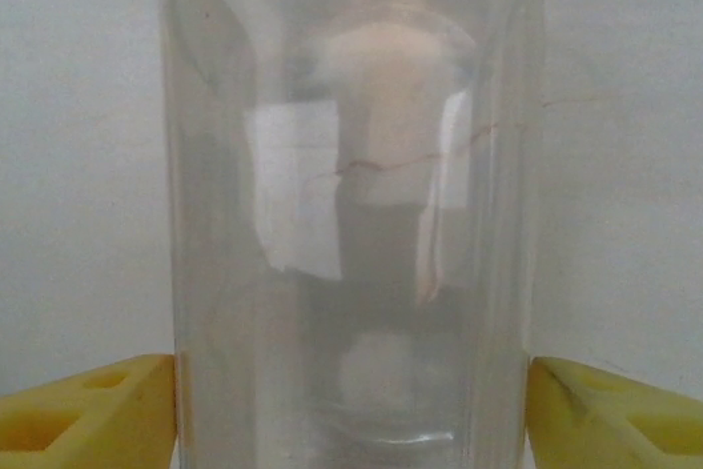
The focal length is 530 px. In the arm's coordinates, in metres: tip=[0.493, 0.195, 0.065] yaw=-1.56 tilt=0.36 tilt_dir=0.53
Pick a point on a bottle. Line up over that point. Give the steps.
Bottle: at (353, 27)
Spot straight below the gripper: (381, 303)
Offset right in the picture ≈ -0.007 m
Offset up in the picture ≈ 0.067 m
Picture right, in the arm's axes = (cos(yaw), sin(yaw)) = (cos(-1.56), sin(-1.56)) = (0.011, -1.000)
Picture up, in the arm's axes = (-sin(yaw), cos(yaw)) = (1.000, 0.011)
Move = offset right * picture right + offset up * picture up = -0.007 * (0.011, -1.000) + 0.067 * (1.000, 0.011) = (0.067, 0.008) m
New position = tip + move = (0.493, 0.195) + (0.067, 0.008) = (0.560, 0.203) m
Length of the move = sqrt(0.067^2 + 0.008^2) = 0.067 m
Lined up to begin with (within 0.02 m)? 0.067 >= 0.02, so no
